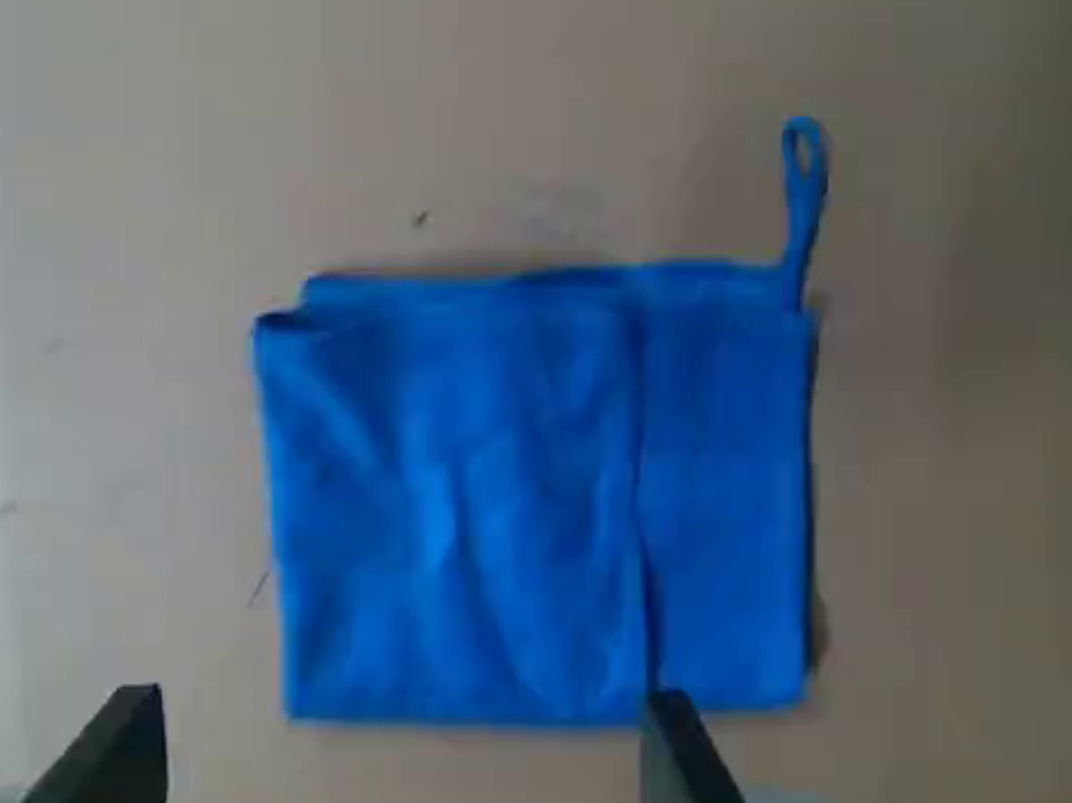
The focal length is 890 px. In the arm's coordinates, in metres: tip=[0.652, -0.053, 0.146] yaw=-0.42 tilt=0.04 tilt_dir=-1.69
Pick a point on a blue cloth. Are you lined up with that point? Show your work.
Blue cloth: at (537, 475)
Spot straight below the gripper: (426, 507)
Gap right in the picture ≈ 0.035 m
Gap up in the picture ≈ 0.010 m
Picture right, in the arm's axes = (cos(yaw), sin(yaw)) = (cos(-0.42), sin(-0.42)) = (0.913, -0.408)
Picture up, in the arm's axes = (-sin(yaw), cos(yaw)) = (0.408, 0.913)
Move = gap right * picture right + gap up * picture up = 0.035 * (0.913, -0.408) + 0.010 * (0.408, 0.913) = (0.036, -0.005) m
Goal = tip + move = (0.652, -0.053) + (0.036, -0.005) = (0.688, -0.058) m
Distance to move = sqrt(0.036^2 + (-0.005)^2) = 0.036 m
Lined up (within 0.02 m)? 0.036 >= 0.02, so no
